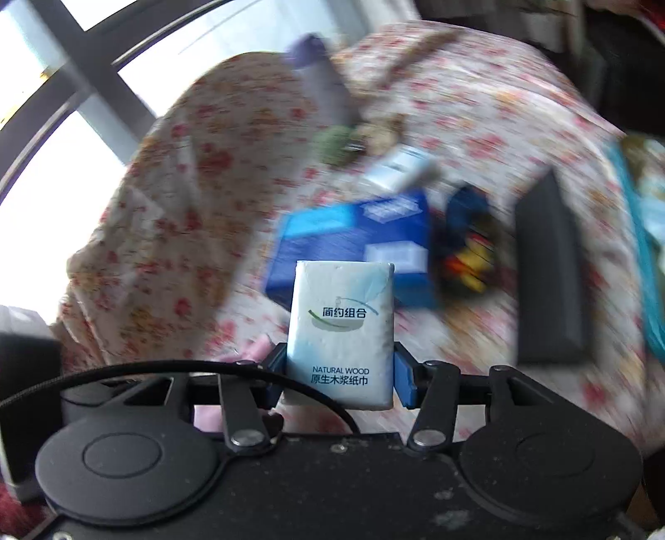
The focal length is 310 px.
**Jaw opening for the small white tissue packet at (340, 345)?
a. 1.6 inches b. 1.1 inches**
a. 1.6 inches

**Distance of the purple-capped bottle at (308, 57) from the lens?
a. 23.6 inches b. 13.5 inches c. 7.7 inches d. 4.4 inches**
b. 13.5 inches

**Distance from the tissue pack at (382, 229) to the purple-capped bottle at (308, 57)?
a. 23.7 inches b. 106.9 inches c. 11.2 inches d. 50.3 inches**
c. 11.2 inches

